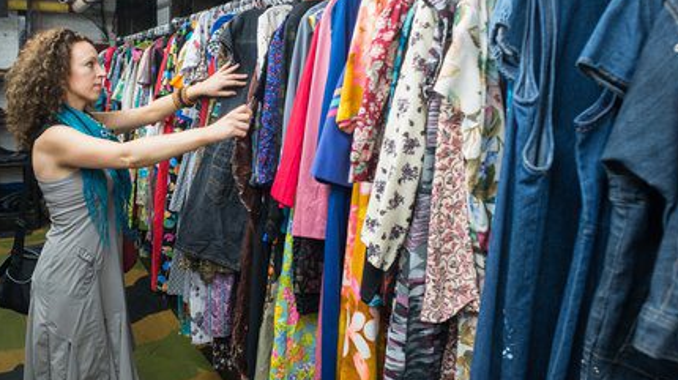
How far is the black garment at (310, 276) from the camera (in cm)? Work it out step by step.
Edge pixels: (309, 238), (304, 315)
Actual size ≈ 21.2 cm
Size in pixels = √((309 − 304)² + (315 − 238)²) = 77 px
Focal length ≈ 530 px
Depth = focal length × actual size ÷ size in pixels = 530 × 21.2 ÷ 77 = 145.9 cm
